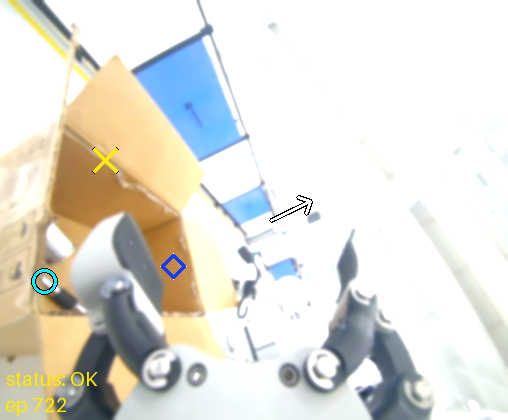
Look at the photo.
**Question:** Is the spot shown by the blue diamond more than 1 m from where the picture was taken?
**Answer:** no

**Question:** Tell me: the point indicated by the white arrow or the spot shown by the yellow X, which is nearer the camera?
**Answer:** the spot shown by the yellow X

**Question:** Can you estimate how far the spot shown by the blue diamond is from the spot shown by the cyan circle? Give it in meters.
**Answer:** 0.226 m

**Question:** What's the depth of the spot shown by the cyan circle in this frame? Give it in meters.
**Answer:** 0.283 m

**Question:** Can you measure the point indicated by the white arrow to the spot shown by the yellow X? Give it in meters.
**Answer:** 7.577 m

